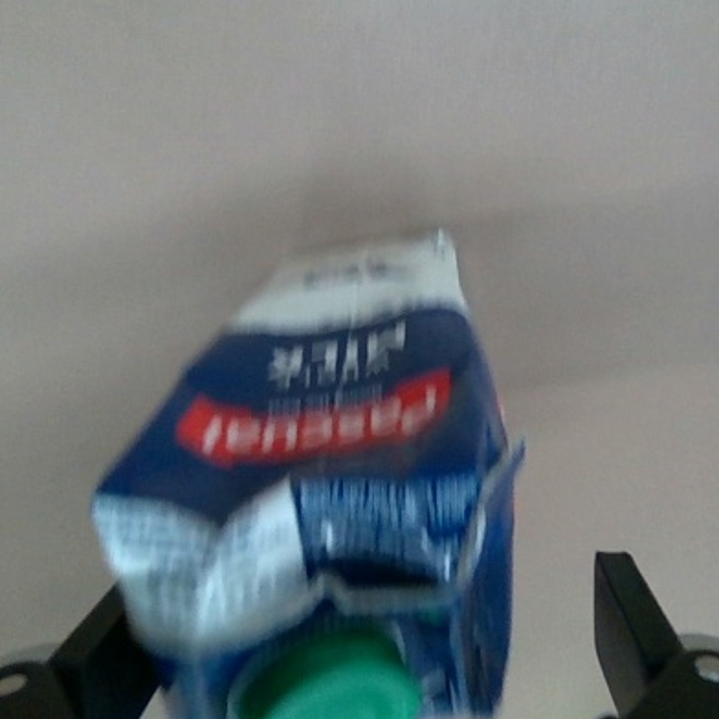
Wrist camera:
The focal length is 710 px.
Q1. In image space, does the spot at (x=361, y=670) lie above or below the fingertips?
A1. In the image, the spot at (x=361, y=670) is below the fingertips.

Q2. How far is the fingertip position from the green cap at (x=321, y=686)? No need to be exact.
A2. The distance from the fingertips to the green cap at (x=321, y=686) is 5 centimetres.

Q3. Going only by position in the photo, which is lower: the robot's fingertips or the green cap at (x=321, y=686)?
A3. The green cap at (x=321, y=686) is lower in the photo.

